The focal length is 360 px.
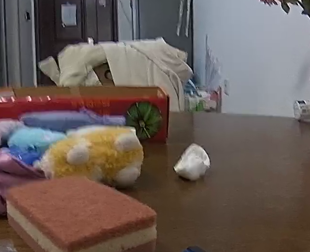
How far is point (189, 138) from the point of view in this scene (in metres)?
0.591

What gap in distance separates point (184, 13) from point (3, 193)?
3.114 metres

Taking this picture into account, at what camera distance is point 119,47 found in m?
1.377

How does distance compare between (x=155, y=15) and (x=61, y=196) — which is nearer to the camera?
(x=61, y=196)

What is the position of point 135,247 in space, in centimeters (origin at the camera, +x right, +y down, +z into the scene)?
(-1.1, 7.6, 21.8)

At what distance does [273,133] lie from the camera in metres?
0.670

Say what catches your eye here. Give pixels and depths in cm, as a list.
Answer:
- layered sponge (81,227): 20.0 cm
- yellow plush (93,154): 32.4 cm
- small white wad (192,162): 38.5 cm

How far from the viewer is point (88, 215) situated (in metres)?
0.216

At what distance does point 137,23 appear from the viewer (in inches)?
125.57

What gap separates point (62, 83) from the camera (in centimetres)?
134.3

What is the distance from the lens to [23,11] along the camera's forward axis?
4.257 meters

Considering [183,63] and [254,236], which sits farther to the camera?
[183,63]

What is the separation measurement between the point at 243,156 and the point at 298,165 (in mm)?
81

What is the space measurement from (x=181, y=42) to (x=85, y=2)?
2.101 metres

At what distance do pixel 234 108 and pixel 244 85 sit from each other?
0.214 meters

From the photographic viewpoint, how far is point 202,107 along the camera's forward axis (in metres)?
2.203

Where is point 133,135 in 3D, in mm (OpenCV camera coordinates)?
(-21, 10, 349)

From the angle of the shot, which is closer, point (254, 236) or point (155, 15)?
point (254, 236)
